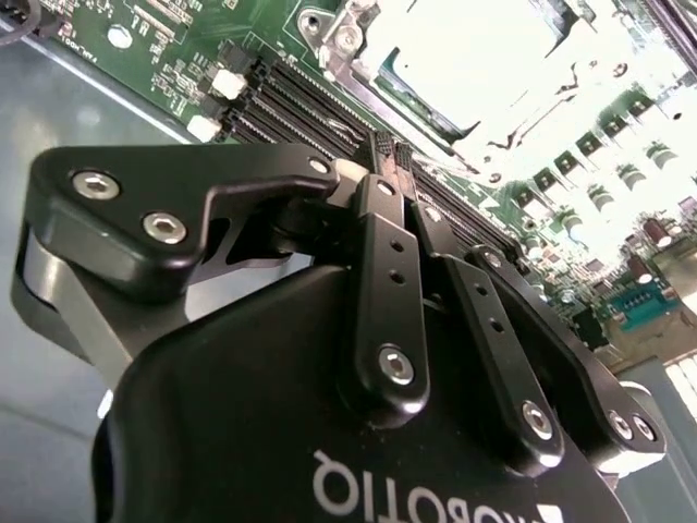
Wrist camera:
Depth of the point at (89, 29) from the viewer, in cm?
roughly 15.3 cm

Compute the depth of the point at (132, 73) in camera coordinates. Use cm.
roughly 16.2 cm

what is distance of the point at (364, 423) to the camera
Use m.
roughly 0.067 m

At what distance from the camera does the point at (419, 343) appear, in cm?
roughly 7.8 cm

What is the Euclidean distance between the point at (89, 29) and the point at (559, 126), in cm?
roughly 17.6 cm

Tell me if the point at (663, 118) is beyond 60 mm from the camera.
yes

